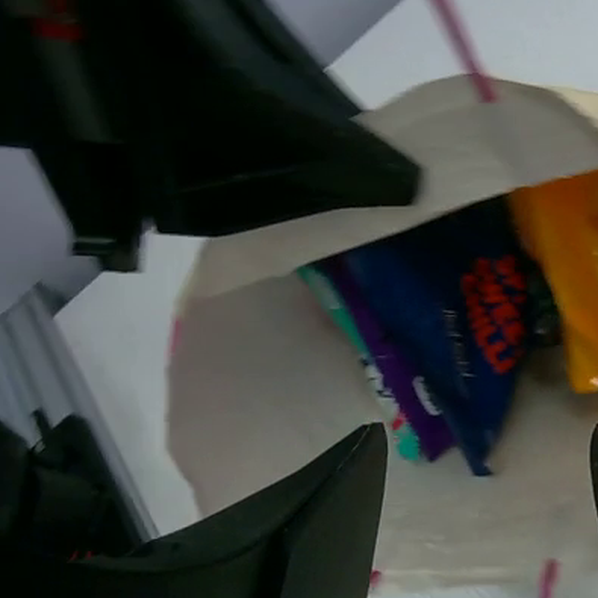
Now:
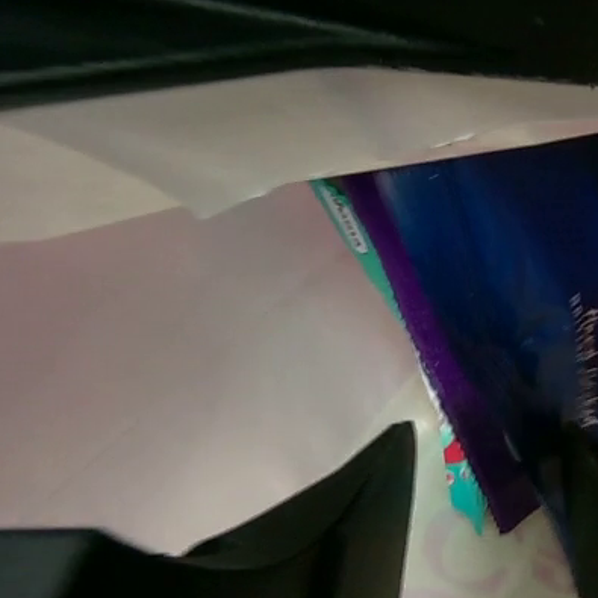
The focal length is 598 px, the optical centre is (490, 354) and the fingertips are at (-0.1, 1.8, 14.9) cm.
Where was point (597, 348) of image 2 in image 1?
[458, 332]
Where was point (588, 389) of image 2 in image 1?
[457, 355]
